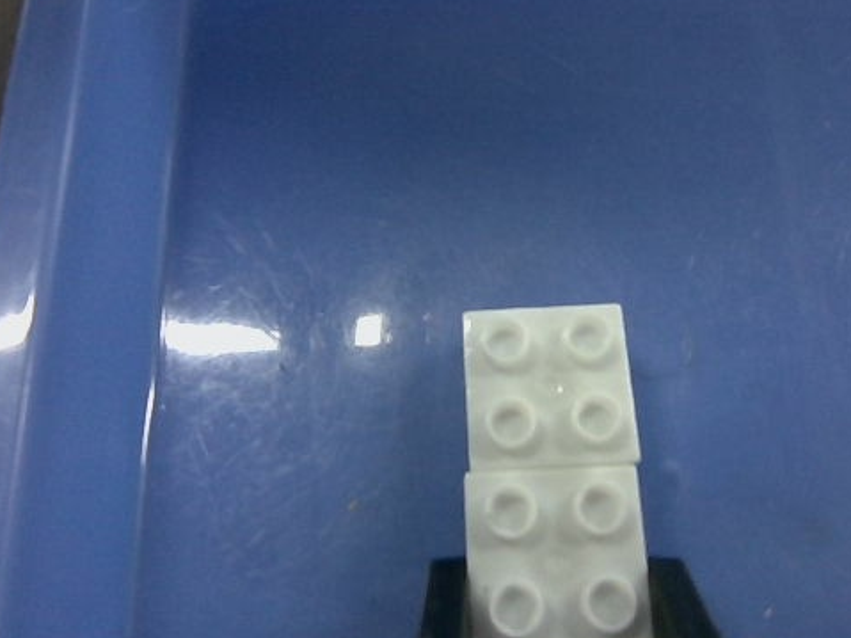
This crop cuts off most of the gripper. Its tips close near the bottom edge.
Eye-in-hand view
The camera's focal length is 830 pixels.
The shallow glossy blue plastic tray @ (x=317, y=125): still ahead of the fingertips after they advance 2 centimetres in the direction they face? Format: JSON
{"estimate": true}

How far should the fingers shift up or down, in the wrist frame, to be in line with the shallow glossy blue plastic tray? In cm, please. Format: JSON Use signs: + is up.
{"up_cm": 9.9}

What's the tool-frame vertical offset between the gripper's line and the block @ (x=549, y=400)? In cm, please. Format: JSON Count up as positive.
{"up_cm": 4.1}

What lateral correction lines the TCP up with the shallow glossy blue plastic tray? In cm, please. Format: JSON Positive means left.
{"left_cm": 5.6}

